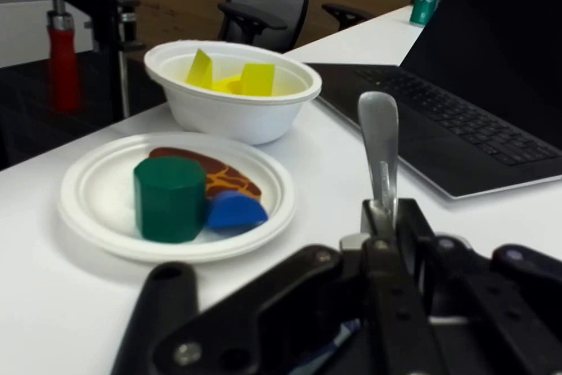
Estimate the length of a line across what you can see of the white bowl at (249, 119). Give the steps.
Actual size ≈ 12.4 cm
Opposite edges: (147, 71), (300, 106)
Size in pixels = √((300 - 147)² + (106 - 71)²) = 157 px
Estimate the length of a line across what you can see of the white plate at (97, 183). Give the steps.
Actual size ≈ 14.4 cm
Opposite edges: (59, 197), (295, 197)
Size in pixels = 295 - 59 = 236 px
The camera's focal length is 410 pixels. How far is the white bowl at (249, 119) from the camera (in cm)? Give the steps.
Distance from the camera = focal length × actual size / size in pixels = 410 × 12.4 / 157 = 32.4 cm
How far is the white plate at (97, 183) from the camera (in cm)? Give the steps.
Distance from the camera = focal length × actual size / size in pixels = 410 × 14.4 / 236 = 25.0 cm
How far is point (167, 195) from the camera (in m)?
0.225
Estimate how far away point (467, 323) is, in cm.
9.5
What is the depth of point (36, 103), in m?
1.892
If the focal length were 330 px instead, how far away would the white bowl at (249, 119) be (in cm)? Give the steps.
Distance from the camera = focal length × actual size / size in pixels = 330 × 12.4 / 157 = 26.1 cm
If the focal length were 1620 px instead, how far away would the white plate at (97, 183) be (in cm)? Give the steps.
Distance from the camera = focal length × actual size / size in pixels = 1620 × 14.4 / 236 = 98.8 cm
